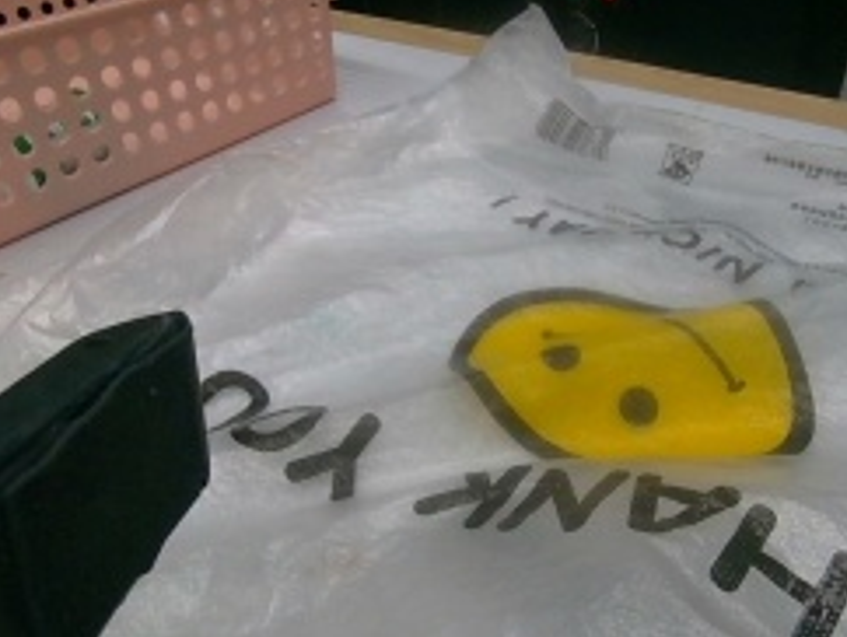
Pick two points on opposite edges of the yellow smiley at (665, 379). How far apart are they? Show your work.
Actual size ~ 11.2 cm
Opposite edges: (452, 365), (808, 390)
Size in pixels = sqrt((808 - 452)**2 + (390 - 365)**2) = 357 px
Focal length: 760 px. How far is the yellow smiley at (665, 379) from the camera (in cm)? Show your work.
Depth = focal length * actual size / size in pixels = 760 * 11.2 / 357 = 23.8 cm
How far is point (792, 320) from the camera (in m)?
0.262
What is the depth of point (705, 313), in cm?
26.4
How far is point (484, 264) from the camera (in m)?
0.295
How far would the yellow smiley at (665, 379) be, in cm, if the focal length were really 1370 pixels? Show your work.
Depth = focal length * actual size / size in pixels = 1370 * 11.2 / 357 = 43.0 cm
